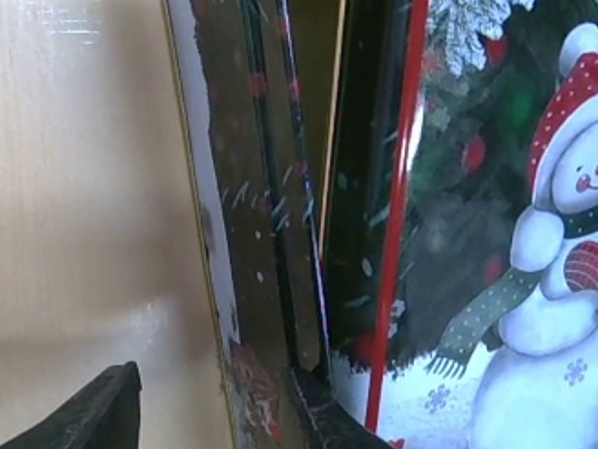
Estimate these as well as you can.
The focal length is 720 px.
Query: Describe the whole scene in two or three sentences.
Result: A shiny Christmas container with a snowman and a snowy evergreen printed on it fills the right side, with a red edge. Left of it is a narrow reflective strip with gold tones, and a pale wood-look surface covers the left side. Dark gripper parts show along the bottom.
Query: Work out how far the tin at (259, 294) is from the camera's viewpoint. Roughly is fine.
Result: 15cm
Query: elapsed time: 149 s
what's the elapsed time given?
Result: The elapsed time is 149 s.
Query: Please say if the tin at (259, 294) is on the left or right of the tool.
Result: Right
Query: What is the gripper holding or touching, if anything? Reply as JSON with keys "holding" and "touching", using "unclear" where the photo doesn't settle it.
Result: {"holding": "unclear", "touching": "unclear"}
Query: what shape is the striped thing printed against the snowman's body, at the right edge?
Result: round, like a ball
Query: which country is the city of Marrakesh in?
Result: Morocco
